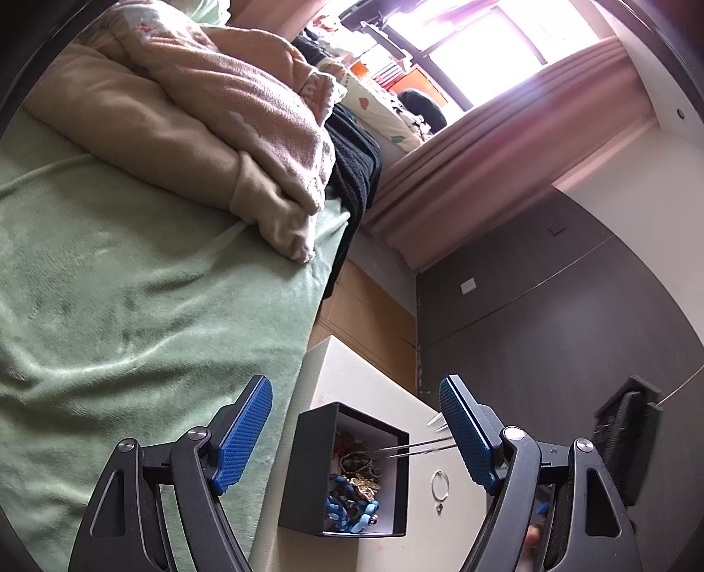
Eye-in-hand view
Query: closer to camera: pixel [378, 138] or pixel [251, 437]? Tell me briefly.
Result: Comparing pixel [378, 138] with pixel [251, 437], the nearer to the camera is pixel [251, 437].
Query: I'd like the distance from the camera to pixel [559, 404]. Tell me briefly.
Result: The distance from the camera to pixel [559, 404] is 65.9 cm.
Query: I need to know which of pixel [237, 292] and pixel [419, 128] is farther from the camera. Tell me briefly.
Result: Comparing pixel [237, 292] with pixel [419, 128], the object at greater depth is pixel [419, 128].
